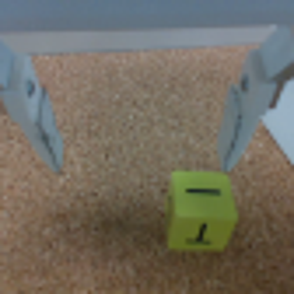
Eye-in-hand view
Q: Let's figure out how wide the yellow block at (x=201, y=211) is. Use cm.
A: approximately 4 centimetres
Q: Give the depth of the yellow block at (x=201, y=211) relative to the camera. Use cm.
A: approximately 20 centimetres
